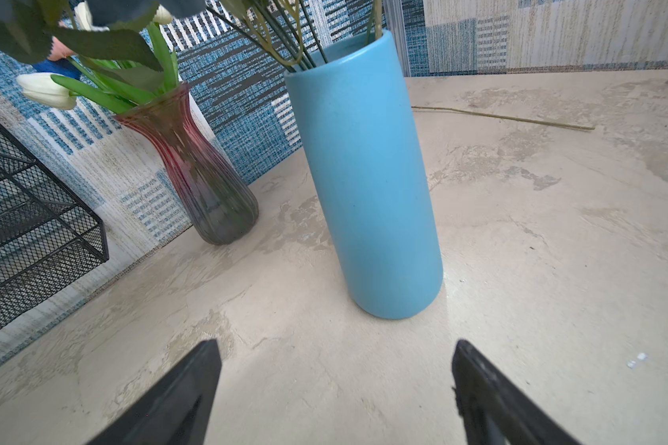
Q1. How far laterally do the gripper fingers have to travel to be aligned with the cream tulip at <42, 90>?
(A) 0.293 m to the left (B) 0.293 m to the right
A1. A

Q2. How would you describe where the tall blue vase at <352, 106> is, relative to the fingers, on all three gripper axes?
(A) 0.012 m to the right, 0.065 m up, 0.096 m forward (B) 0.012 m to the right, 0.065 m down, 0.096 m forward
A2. A

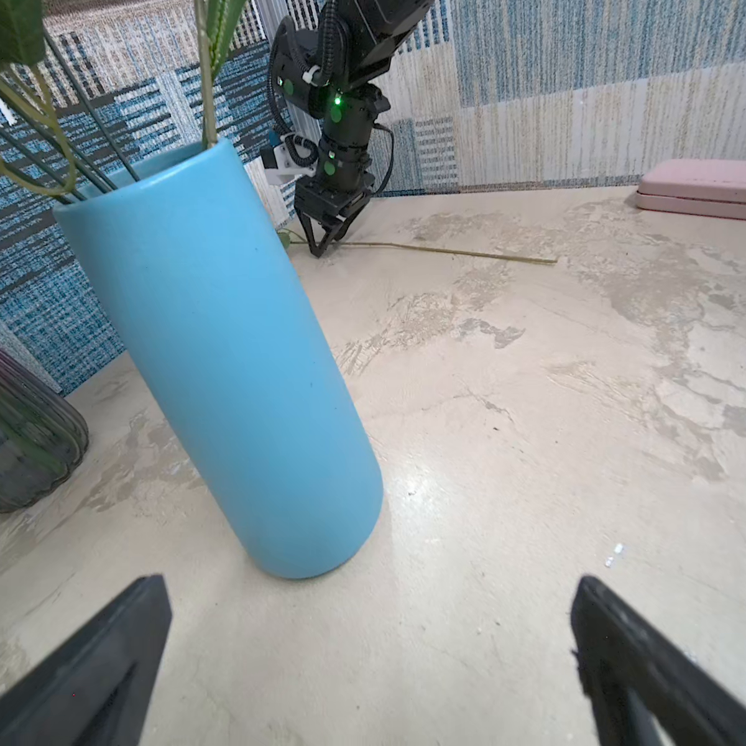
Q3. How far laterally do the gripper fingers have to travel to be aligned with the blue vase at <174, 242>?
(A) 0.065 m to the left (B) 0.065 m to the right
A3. A

